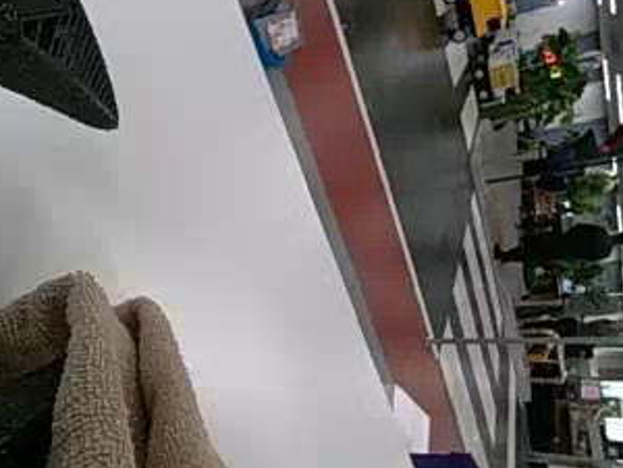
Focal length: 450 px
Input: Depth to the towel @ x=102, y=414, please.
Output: 0.4 feet
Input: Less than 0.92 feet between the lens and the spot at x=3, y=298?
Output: yes
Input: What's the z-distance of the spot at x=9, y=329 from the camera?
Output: 0.5 feet
